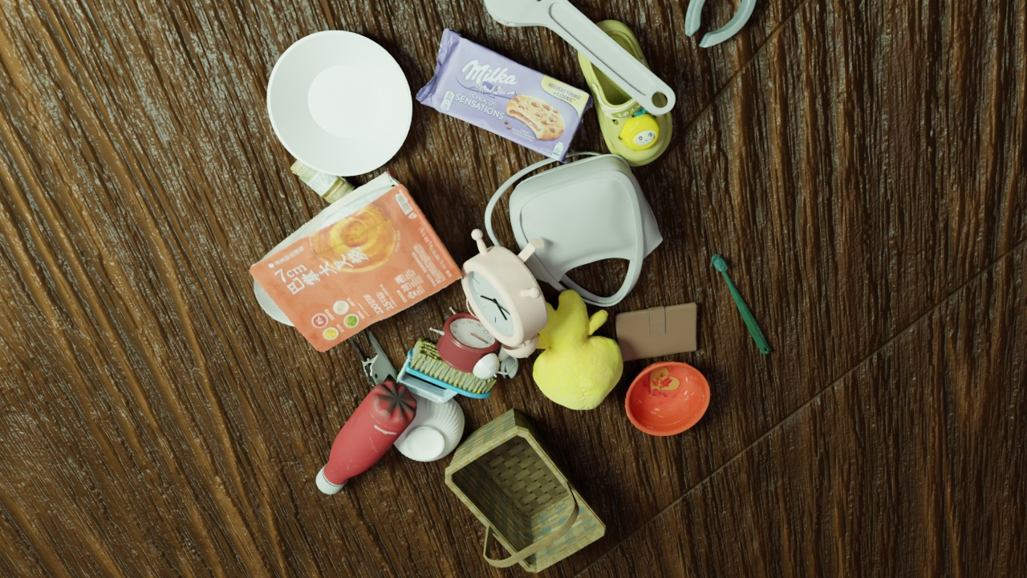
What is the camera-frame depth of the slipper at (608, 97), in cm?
92.4
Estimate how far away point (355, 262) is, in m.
0.908
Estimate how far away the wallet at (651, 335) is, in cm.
110.4
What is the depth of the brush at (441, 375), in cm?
108.8
